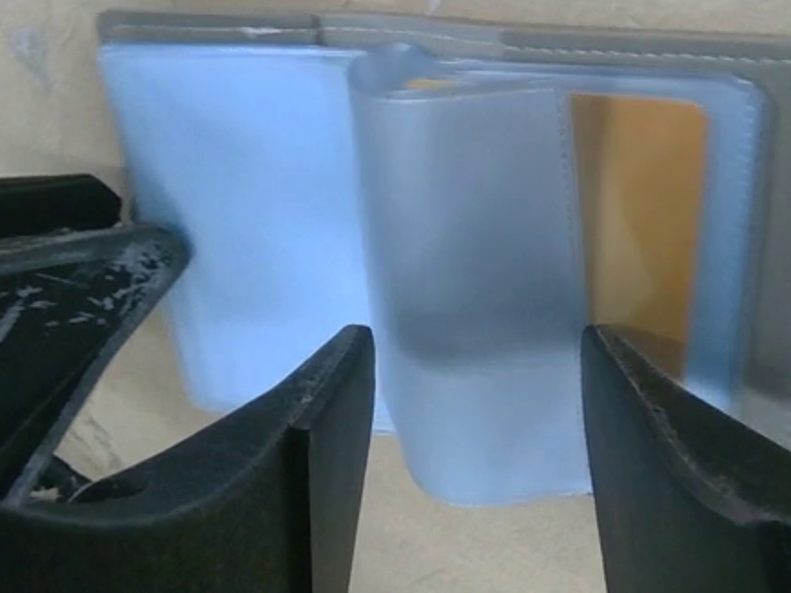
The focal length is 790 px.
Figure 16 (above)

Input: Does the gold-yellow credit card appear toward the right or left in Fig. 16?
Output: right
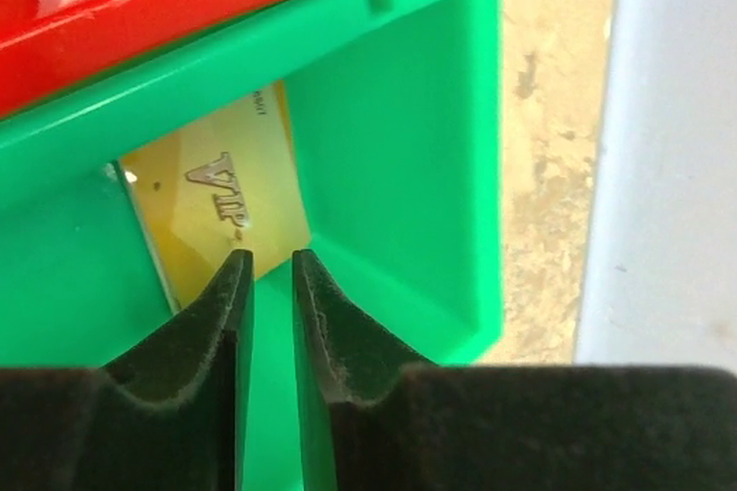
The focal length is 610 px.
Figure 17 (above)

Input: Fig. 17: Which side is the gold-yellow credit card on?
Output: left
